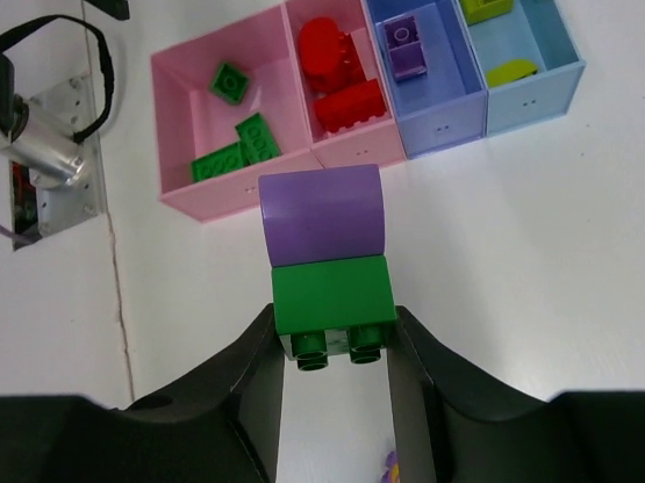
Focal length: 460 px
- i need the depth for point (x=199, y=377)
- I'd estimate 8.8 centimetres.
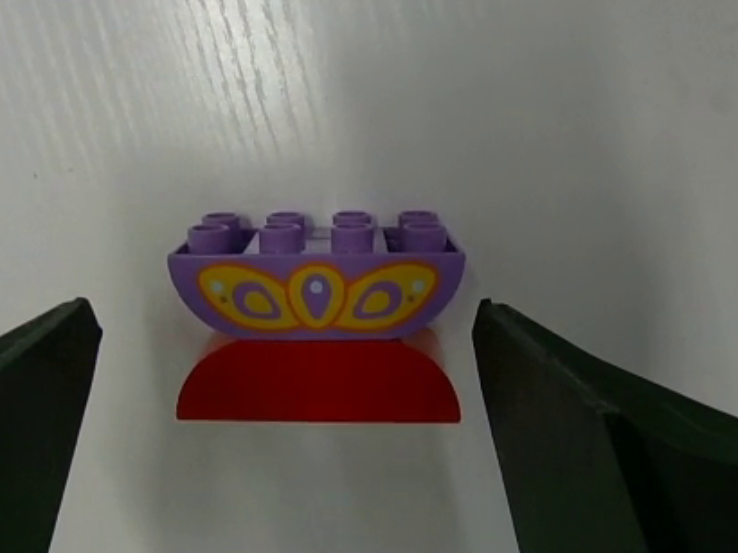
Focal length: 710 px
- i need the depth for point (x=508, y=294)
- I'd estimate 18.2 centimetres.
